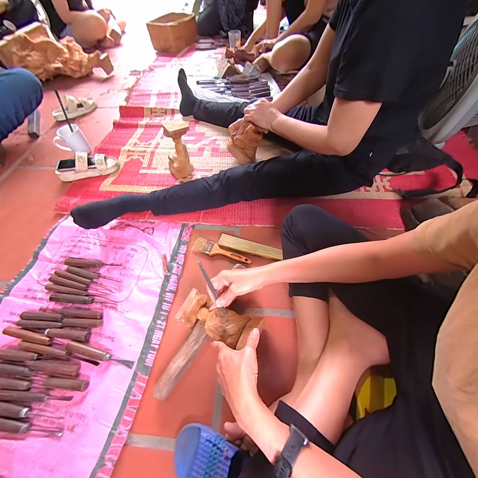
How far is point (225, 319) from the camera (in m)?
0.42
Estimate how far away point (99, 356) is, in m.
0.46
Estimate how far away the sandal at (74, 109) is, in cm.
108.7
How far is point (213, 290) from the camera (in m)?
0.43
